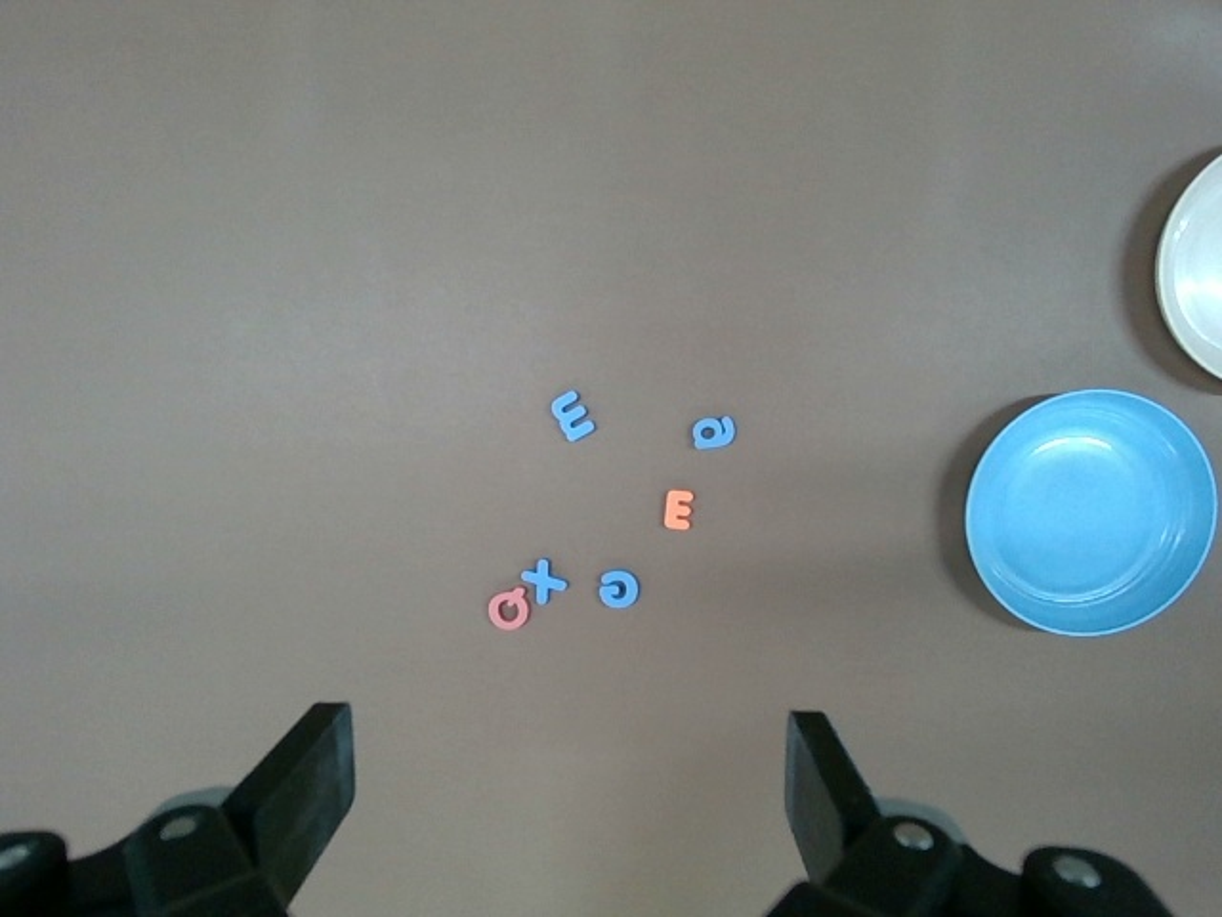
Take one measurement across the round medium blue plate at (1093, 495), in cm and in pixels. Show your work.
Actual size ≈ 19.6 cm
Edges: (1091, 390), (1091, 635)
Size in the image = 635 − 390 = 245 px
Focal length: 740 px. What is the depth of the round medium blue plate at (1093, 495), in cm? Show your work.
Depth = focal length × actual size / size in the image = 740 × 19.6 / 245 = 59.2 cm
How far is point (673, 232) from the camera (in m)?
0.590
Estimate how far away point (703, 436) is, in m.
0.604
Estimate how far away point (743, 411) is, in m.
0.603
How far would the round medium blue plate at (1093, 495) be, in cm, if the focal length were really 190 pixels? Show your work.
Depth = focal length × actual size / size in the image = 190 × 19.6 / 245 = 15.2 cm
